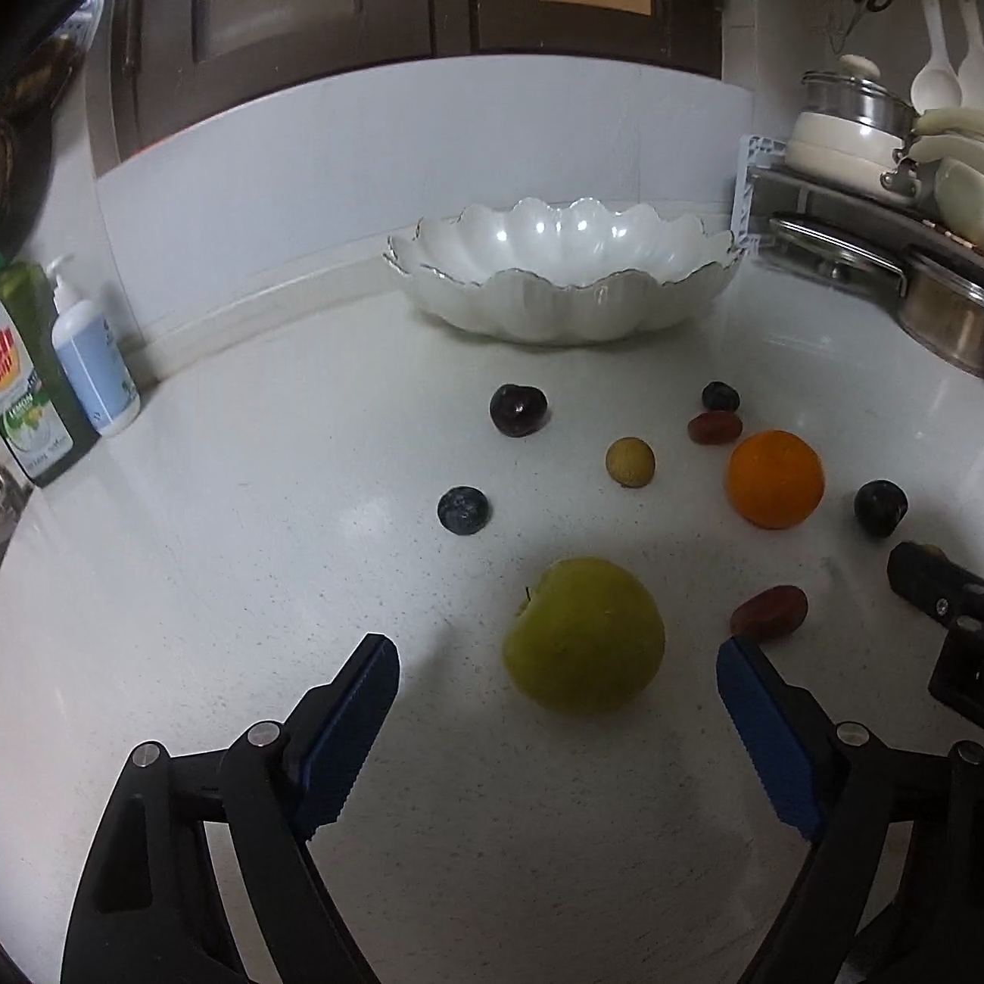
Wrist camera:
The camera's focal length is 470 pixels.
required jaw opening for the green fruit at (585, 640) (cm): 4.2
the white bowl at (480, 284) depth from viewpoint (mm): 244
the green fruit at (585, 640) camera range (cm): 11.7
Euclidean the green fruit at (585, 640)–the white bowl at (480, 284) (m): 0.214
